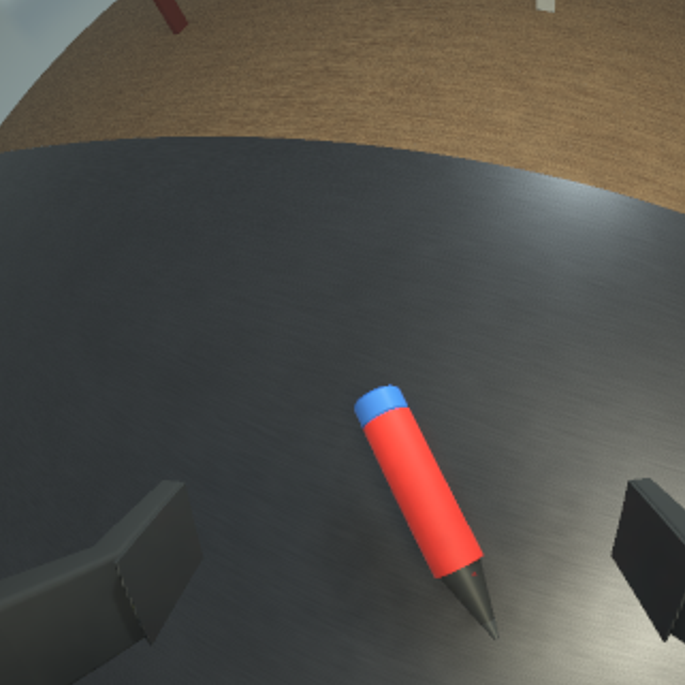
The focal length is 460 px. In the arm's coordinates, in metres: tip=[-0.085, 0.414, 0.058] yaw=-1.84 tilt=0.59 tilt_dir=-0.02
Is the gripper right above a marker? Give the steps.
Marker: pixel (425, 500)
Spot straight below the gripper: (427, 527)
Offset right in the image ≈ 0.000 m
Offset up in the image ≈ 0.009 m
Image right, in the arm's axes = (cos(yaw), sin(yaw)) = (cos(-1.84), sin(-1.84)) = (-0.266, -0.964)
Image up, in the arm's axes = (-sin(yaw), cos(yaw)) = (0.964, -0.266)
Move = offset right · image right + offset up · image up = 0.000 · (-0.266, -0.964) + 0.009 · (0.964, -0.266) = (0.009, -0.002) m
Target = tip + move = (-0.085, 0.414) + (0.009, -0.002) = (-0.076, 0.412) m
Distance to move = √(0.009² + (-0.002)²) = 0.009 m
Lined up (within 0.02 m)? 0.009 < 0.02, so yes
